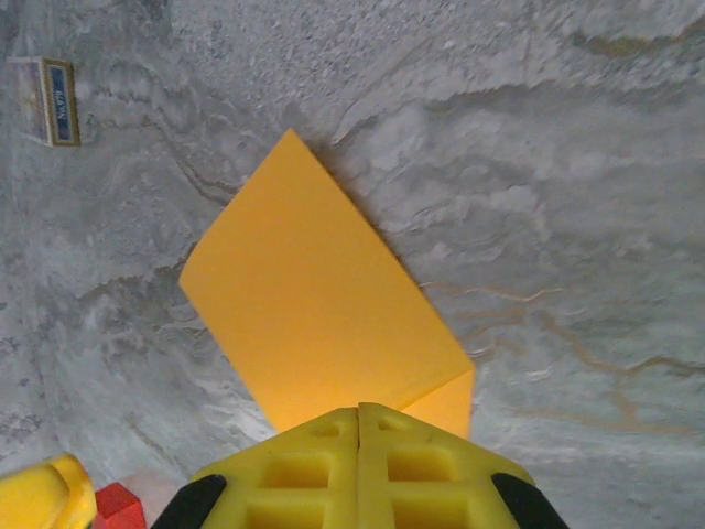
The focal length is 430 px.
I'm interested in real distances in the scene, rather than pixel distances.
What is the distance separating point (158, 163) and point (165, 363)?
13.3 cm

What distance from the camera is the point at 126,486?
1.337 ft

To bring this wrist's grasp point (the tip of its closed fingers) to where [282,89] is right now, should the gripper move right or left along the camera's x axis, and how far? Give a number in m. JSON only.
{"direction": "left", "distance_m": 0.029}

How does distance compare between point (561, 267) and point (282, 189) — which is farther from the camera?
point (282, 189)

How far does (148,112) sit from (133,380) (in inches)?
8.26

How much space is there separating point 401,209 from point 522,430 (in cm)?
7.6

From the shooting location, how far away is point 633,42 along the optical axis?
92mm

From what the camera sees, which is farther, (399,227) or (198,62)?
(198,62)

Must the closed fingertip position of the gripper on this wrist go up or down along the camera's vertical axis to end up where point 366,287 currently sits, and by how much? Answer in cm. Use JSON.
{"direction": "up", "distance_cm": 2.8}

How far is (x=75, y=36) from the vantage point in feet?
0.949

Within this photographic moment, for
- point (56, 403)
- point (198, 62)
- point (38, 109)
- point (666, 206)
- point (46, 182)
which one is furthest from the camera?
point (56, 403)

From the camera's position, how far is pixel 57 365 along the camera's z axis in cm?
50.3

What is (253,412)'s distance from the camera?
0.225m

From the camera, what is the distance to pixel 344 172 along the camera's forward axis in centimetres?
15.3

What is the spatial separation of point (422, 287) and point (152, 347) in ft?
0.766

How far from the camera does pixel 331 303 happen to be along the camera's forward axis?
0.520 feet

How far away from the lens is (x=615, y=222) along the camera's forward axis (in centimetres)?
10.0

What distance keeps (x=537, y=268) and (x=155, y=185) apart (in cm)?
22.0

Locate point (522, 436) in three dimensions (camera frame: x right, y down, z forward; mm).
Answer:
(50, 51, 126)

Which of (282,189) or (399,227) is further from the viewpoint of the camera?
(282,189)

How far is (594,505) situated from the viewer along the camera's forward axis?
116mm

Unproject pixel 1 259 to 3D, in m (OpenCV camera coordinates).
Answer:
(-0.505, -0.008, 0.611)

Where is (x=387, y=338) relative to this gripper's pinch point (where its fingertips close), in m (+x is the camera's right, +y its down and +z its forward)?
(0.010, -0.010, 0.054)

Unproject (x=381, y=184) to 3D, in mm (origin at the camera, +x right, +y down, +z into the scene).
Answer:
(9, -27, 143)

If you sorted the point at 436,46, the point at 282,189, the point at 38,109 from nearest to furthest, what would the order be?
the point at 436,46, the point at 282,189, the point at 38,109

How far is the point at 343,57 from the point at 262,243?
0.246 feet

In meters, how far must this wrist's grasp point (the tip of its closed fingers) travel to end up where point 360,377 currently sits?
0.063
